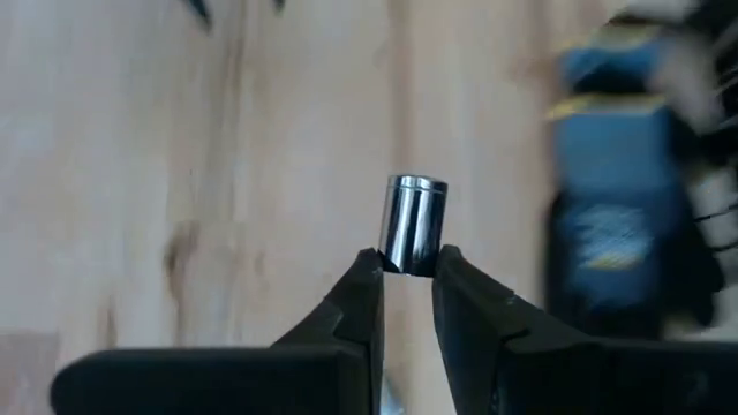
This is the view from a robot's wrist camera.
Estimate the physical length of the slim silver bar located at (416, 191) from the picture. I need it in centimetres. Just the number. 2.6
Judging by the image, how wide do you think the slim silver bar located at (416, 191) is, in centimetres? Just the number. 1.5
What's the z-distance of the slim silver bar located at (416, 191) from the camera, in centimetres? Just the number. 10.0
